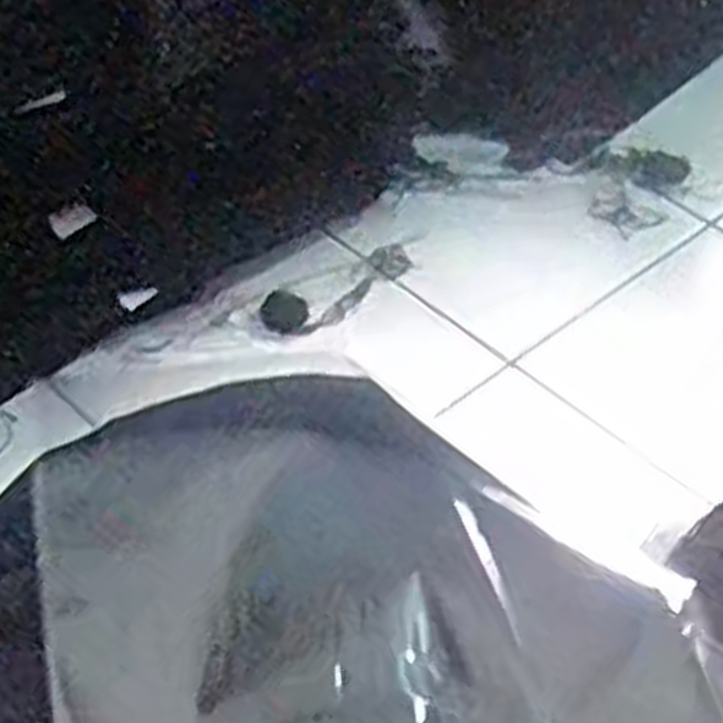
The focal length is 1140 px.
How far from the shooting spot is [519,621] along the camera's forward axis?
19.20 inches

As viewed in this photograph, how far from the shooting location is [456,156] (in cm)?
116.9

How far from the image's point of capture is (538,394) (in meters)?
0.963

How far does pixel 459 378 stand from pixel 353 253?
6.61 inches

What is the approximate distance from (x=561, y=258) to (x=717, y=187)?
21.4 centimetres

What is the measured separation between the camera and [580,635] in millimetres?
484

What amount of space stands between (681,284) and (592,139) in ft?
0.745

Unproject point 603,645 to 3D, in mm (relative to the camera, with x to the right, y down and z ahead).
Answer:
(103, 121, 480)

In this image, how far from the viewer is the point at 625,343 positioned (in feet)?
3.329

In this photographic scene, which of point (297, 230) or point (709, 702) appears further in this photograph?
point (297, 230)

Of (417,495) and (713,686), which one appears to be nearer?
(713,686)

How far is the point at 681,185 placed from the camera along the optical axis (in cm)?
117.2

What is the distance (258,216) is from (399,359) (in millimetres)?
166

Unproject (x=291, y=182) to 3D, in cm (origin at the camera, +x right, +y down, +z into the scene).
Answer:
(-5.7, -14.6, 94.9)

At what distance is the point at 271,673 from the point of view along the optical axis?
0.472 m

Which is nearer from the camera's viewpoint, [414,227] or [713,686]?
[713,686]

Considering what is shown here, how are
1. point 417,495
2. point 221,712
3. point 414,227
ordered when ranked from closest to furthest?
1. point 221,712
2. point 417,495
3. point 414,227

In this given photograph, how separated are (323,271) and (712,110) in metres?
0.533

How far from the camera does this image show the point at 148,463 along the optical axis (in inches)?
20.80

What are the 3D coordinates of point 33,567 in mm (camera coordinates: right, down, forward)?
(-139, 87, 479)

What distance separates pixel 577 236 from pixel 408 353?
0.791 feet

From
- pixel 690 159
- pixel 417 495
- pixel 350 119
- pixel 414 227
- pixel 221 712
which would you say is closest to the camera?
pixel 221 712

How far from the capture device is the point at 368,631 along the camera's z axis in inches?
19.15
